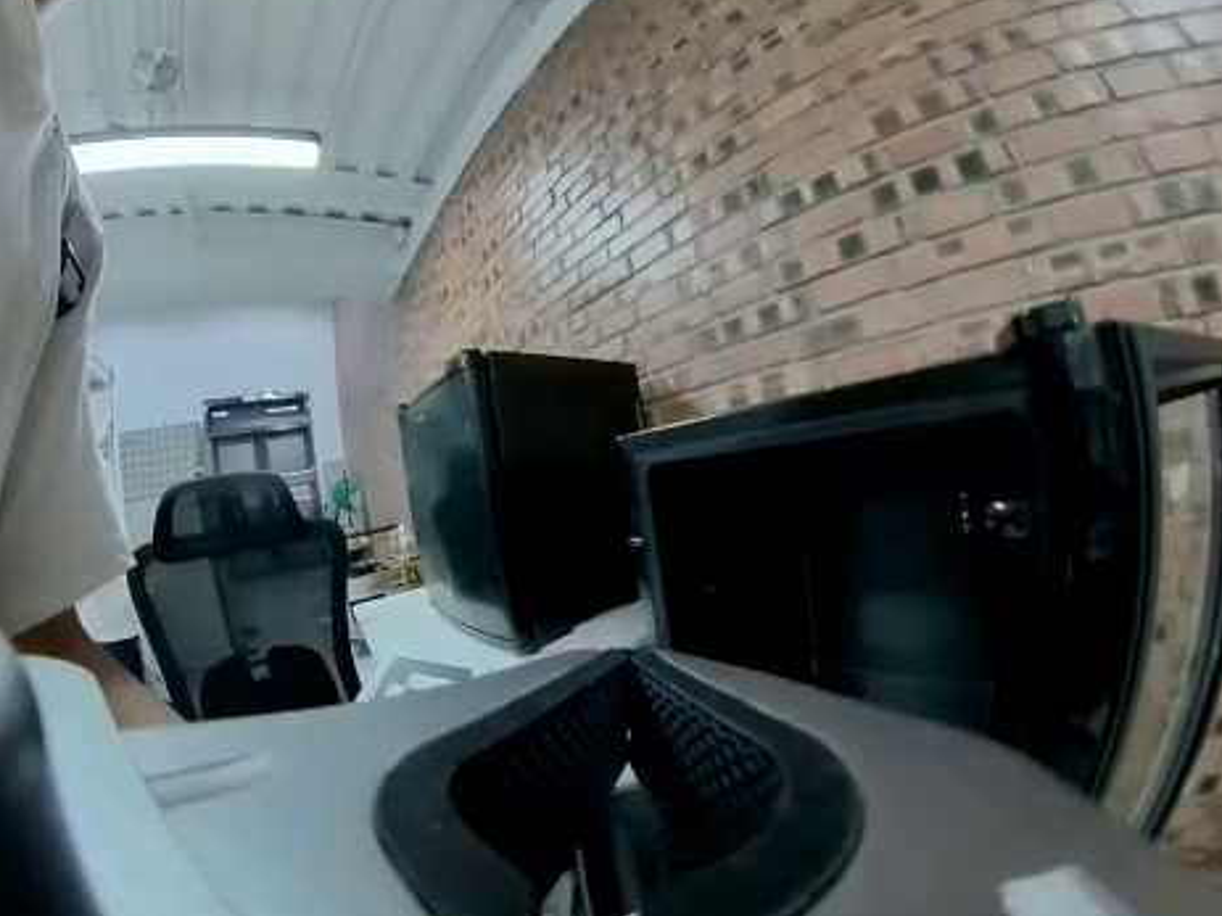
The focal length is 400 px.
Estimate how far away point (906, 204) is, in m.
0.44
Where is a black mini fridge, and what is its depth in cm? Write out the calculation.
Pixel: (513, 484)
Opposite edges: (521, 355), (521, 648)
Size in pixels = 648 - 355 = 293 px
Real size ≈ 45.2 cm
Depth = focal length × real size / size in pixels = 400 × 45.2 / 293 = 61.7 cm
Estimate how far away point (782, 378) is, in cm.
62.8
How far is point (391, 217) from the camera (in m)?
2.19
